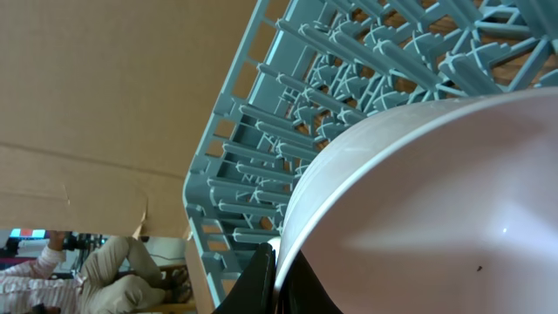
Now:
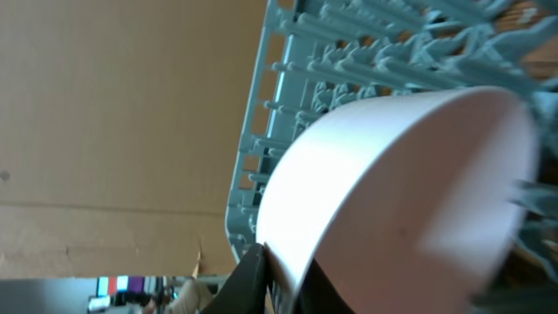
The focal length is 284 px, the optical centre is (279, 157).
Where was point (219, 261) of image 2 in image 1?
[165, 224]
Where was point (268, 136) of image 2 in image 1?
[250, 102]
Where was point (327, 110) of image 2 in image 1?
[324, 88]
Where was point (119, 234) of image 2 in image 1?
[48, 182]
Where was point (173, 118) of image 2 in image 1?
[136, 55]
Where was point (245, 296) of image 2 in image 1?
on the gripper
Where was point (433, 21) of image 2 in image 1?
[485, 18]
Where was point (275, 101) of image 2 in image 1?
[267, 64]
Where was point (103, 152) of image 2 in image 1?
[35, 79]
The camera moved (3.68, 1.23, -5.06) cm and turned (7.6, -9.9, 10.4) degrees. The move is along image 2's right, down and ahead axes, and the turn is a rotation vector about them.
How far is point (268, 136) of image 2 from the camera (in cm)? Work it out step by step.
Match in image 1: (250, 102)
Lens distortion: small
Corrected for the turn = (250, 102) rotated by (-7.6, 9.9, -10.4) degrees = (293, 142)
Disparity in x = 293 − 268 = 25 px
Pixels from centre = 293 − 279 = 14 px
Depth = (focal length × move right − pixels from centre × move ahead) / disparity = (284 × 3.68 − 14 × (-5.06)) / 25 = (1045.12 − (-70.84)) / 25 = 1115.96 / 25 = 44.6 cm
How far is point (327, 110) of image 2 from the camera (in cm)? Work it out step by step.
Match in image 1: (324, 88)
Lens distortion: small
Corrected for the turn = (324, 88) rotated by (-7.6, 9.9, -10.4) degrees = (364, 113)
Disparity in x = 364 − 327 = 37 px
Pixels from centre = 364 − 279 = 85 px
Depth = (focal length × move right − pixels from centre × move ahead) / disparity = (284 × 3.68 − 85 × (-5.06)) / 37 = (1045.12 − (-430.1)) / 37 = 1475.22 / 37 = 39.9 cm
